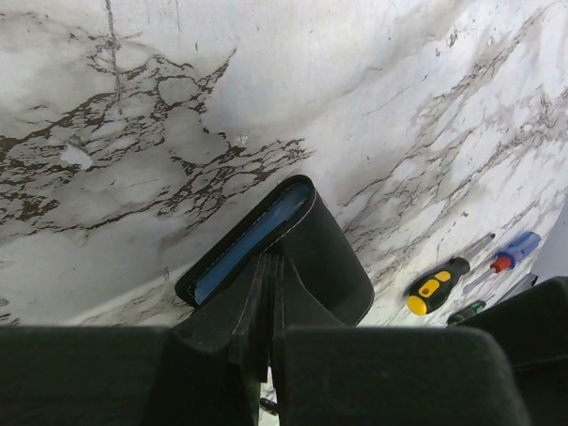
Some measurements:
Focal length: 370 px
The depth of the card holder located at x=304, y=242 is 6 in.
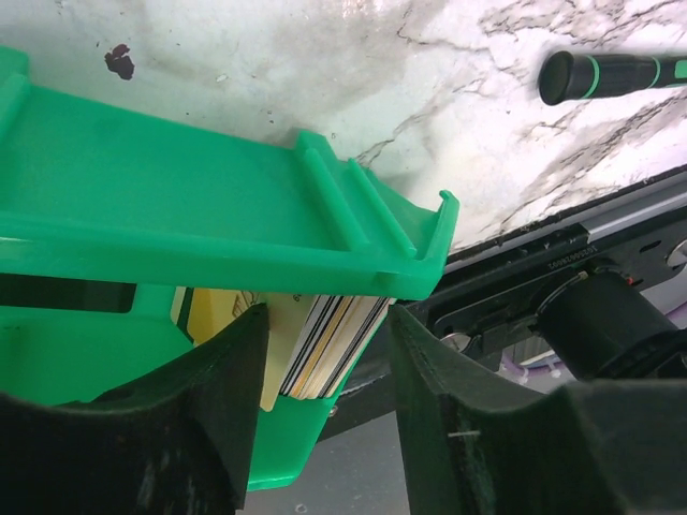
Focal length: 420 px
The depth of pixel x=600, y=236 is 11 in.
